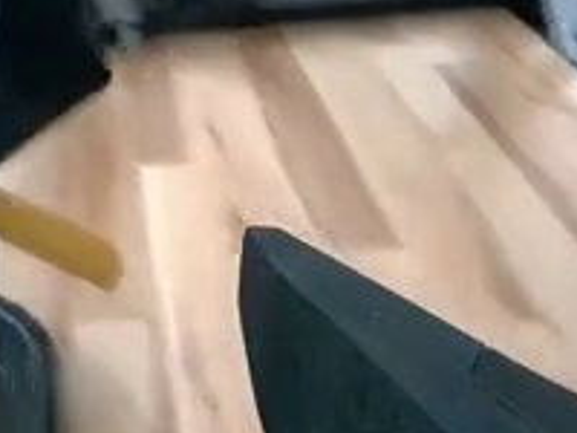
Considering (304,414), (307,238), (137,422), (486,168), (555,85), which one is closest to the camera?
(304,414)

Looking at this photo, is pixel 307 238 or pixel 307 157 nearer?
pixel 307 238

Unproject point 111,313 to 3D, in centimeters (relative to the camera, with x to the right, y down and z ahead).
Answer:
(-9.0, 5.0, 47.8)

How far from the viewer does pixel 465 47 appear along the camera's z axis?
76.3 cm

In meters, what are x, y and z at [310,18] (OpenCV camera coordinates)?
(0.016, -0.165, 0.799)

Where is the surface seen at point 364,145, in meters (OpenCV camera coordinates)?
(0.045, -0.046, 0.629)

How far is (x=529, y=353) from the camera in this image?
47.7 cm

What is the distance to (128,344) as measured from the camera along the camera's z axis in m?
0.46

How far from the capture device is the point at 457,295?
1.665 feet

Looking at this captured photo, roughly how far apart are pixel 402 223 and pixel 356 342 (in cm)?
48.0

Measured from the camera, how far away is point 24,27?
28.2 centimetres

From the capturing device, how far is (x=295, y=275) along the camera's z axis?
0.10 meters

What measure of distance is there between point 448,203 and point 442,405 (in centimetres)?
51.2

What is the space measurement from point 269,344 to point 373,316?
0.01 meters

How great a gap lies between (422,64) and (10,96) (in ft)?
1.65

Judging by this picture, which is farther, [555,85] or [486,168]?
[555,85]

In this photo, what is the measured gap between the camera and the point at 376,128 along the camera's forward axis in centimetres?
65.2

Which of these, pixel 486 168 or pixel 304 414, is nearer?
pixel 304 414

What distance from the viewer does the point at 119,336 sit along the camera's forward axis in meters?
0.46

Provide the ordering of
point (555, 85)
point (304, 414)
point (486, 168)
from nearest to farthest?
1. point (304, 414)
2. point (486, 168)
3. point (555, 85)

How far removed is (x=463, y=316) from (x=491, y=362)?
0.42 m

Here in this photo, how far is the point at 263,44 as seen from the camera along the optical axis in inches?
30.00

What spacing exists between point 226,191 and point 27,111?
0.30 metres
